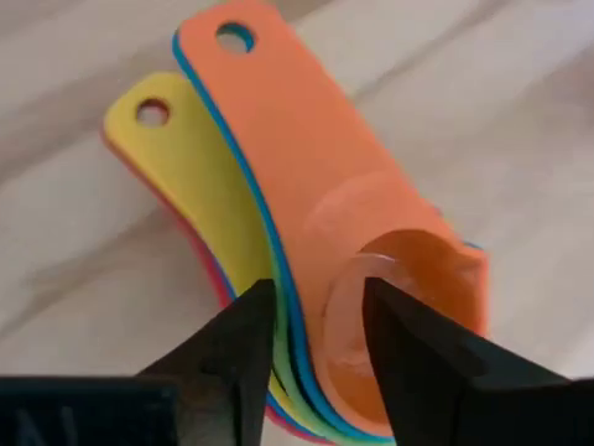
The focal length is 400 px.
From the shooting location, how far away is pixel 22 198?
14.6cm

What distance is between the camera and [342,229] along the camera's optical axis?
106 mm

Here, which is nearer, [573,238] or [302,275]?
[302,275]

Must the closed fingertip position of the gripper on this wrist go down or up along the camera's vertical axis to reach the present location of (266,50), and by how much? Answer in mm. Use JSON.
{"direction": "up", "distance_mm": 70}

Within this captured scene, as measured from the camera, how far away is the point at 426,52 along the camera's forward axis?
21.4cm

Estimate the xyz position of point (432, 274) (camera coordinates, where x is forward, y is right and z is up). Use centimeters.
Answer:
(12.3, 4.1, -1.6)

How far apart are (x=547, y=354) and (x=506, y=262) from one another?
0.193 ft

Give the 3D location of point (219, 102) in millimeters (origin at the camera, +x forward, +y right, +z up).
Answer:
(109, -21, 33)

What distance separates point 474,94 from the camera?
0.733 ft

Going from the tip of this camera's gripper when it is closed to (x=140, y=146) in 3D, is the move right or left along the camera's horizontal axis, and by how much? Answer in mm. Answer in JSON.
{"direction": "left", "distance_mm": 52}

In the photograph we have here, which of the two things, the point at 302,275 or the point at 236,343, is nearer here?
the point at 236,343

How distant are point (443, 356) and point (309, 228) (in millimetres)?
49

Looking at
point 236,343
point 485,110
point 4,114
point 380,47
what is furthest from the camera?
point 485,110

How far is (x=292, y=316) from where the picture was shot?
103mm

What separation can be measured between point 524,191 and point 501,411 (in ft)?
0.692

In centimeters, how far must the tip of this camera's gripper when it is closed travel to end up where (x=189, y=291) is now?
7.5

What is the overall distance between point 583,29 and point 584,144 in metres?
0.073

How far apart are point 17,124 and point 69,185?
1.15 inches

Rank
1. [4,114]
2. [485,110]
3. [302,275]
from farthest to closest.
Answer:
[485,110] → [4,114] → [302,275]

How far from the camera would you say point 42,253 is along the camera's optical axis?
0.483 ft

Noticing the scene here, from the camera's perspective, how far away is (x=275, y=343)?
10.3cm

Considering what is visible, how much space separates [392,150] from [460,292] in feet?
0.328

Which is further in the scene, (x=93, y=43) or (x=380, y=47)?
(x=380, y=47)

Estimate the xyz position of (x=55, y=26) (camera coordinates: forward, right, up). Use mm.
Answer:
(154, -96, 78)

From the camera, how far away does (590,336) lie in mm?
241

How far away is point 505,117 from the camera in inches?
9.05

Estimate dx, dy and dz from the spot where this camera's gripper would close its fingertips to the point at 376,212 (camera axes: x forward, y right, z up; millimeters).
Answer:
(1, 16, 23)
